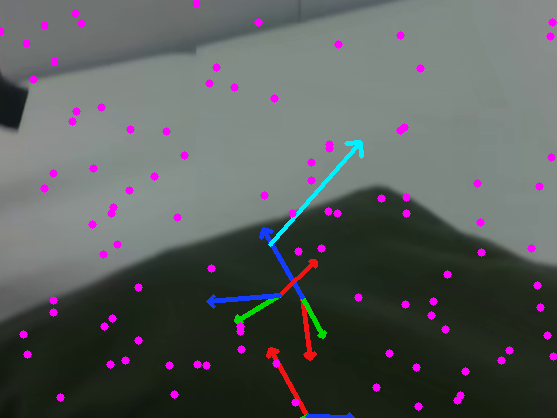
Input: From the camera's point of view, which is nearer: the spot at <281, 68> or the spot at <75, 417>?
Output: the spot at <75, 417>
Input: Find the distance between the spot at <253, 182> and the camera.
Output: ~0.542 m
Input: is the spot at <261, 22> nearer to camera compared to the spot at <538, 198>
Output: no
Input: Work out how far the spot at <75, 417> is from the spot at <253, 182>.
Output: ~0.288 m
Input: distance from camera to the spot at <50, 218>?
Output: ~0.514 m
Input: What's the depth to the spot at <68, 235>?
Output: ~0.488 m
